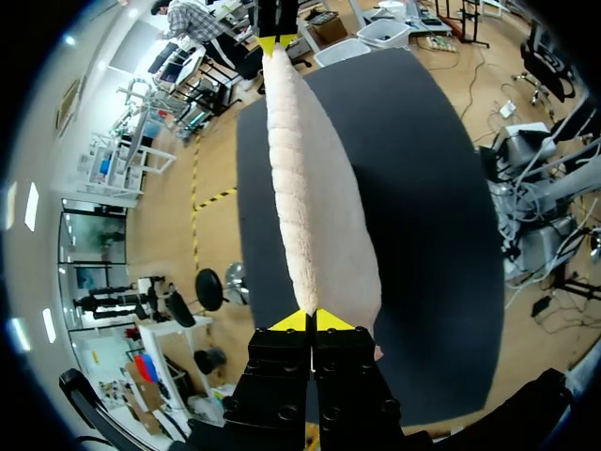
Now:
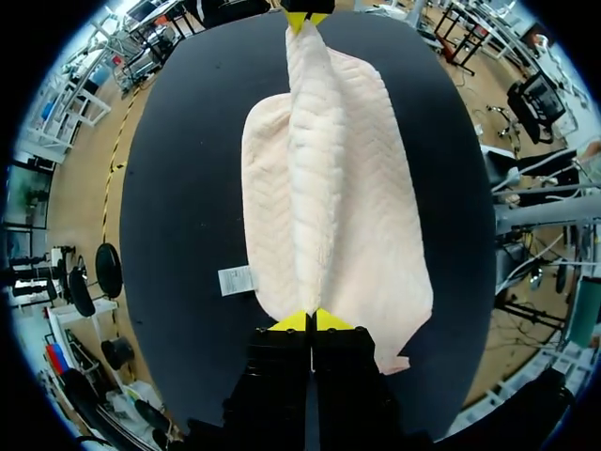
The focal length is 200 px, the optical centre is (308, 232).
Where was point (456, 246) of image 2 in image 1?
[456, 235]
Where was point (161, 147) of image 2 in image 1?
[265, 202]
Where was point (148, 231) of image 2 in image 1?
[268, 252]
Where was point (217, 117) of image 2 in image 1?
hidden
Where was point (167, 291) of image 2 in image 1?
[284, 285]
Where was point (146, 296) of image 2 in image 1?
[268, 291]
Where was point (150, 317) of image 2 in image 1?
[270, 303]
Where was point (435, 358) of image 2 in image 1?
[454, 316]
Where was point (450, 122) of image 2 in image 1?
[444, 144]
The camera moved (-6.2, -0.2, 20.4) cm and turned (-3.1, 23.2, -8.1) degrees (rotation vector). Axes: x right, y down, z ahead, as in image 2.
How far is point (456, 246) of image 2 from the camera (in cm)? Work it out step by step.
Match in image 1: (456, 235)
Lens distortion: too large to triangulate
Estimated depth: about 22.8 cm
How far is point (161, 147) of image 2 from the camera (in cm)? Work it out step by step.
Match in image 1: (265, 202)
Lens distortion: too large to triangulate
Estimated depth: about 24.3 cm
